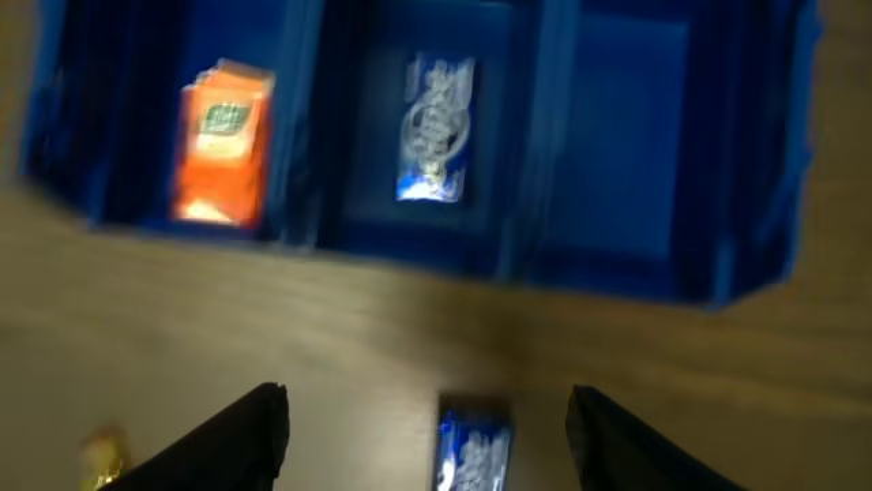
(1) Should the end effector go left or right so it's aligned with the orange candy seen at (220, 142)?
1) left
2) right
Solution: 1
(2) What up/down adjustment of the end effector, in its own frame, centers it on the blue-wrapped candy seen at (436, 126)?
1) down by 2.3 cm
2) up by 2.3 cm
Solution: 2
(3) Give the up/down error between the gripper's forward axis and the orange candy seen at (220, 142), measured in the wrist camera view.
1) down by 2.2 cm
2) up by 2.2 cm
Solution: 2
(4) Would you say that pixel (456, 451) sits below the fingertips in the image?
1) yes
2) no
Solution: 1
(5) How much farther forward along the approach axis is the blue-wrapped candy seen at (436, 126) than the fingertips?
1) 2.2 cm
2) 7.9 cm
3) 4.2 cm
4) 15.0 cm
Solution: 4
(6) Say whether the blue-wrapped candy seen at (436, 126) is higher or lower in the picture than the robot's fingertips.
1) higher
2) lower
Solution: 1
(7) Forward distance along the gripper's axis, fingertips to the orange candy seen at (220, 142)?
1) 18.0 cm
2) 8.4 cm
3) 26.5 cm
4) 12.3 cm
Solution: 4
